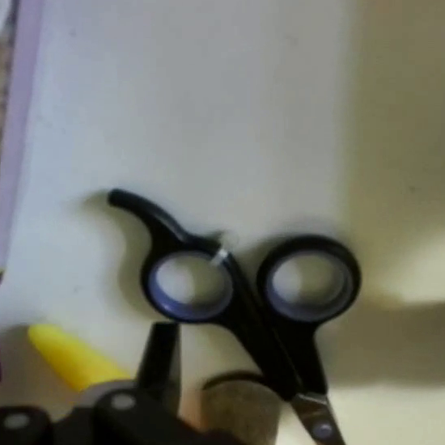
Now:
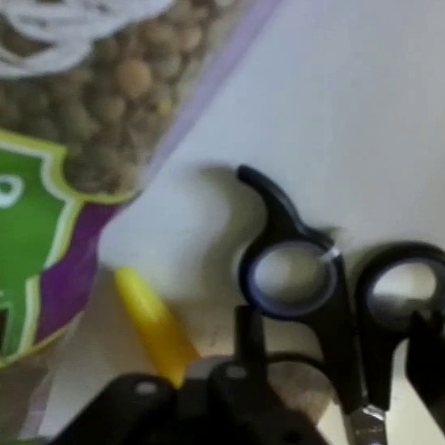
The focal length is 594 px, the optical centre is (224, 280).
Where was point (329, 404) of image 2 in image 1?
[277, 402]
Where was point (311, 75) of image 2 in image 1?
[126, 124]
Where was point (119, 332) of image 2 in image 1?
[65, 383]
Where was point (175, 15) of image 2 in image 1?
out of view
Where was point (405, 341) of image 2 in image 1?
[321, 326]
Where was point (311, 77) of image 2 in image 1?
[127, 125]
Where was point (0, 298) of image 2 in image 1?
out of view
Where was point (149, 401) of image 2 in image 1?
on the gripper
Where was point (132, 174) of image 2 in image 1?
out of view
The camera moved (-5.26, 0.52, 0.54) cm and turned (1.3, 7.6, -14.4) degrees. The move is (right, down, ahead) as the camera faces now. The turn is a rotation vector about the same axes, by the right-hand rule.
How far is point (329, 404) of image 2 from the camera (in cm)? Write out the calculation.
Same point in image 1: (277, 402)
Lens distortion: small
Without the rotation = (277, 402) rotated by (-1.3, -7.6, 14.4) degrees = (165, 416)
Disparity in x = 165 − 329 = -164 px
Pixels from centre = 165 − 224 = -59 px
Depth = (focal length × move right − pixels from centre × move ahead) / disparity = (594 × (-5.26) − (-59) × 0.54) / (-164) = (-3124.44 − (-31.86)) / (-164) = -3092.58 / (-164) = 18.9 cm
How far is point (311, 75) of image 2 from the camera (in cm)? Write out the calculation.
Same point in image 1: (126, 124)
Lens distortion: small
Without the rotation = (126, 124) rotated by (-1.3, -7.6, 14.4) degrees = (86, 104)
Disparity in x = 86 − 311 = -225 px
Pixels from centre = 86 − 224 = -138 px
Depth = (focal length × move right − pixels from centre × move ahead) / disparity = (594 × (-5.26) − (-138) × 0.54) / (-225) = (-3124.44 − (-74.52)) / (-225) = -3049.92 / (-225) = 13.6 cm
